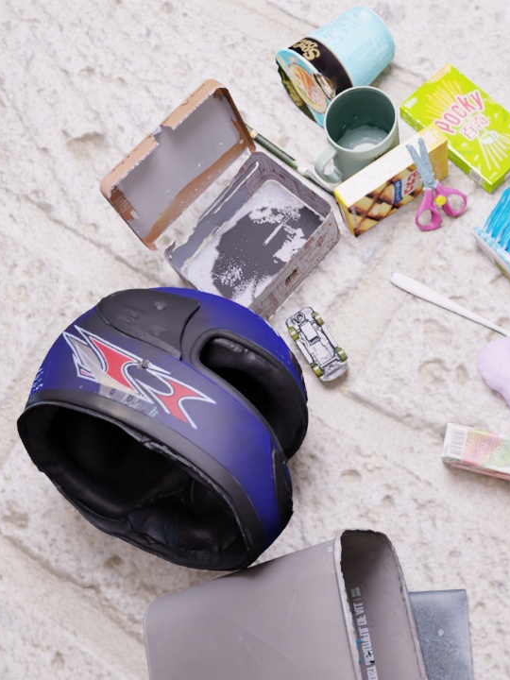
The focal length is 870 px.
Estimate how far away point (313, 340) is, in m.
0.978
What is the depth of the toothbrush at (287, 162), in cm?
107.2
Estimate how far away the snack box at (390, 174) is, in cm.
100.9
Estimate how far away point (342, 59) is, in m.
0.999
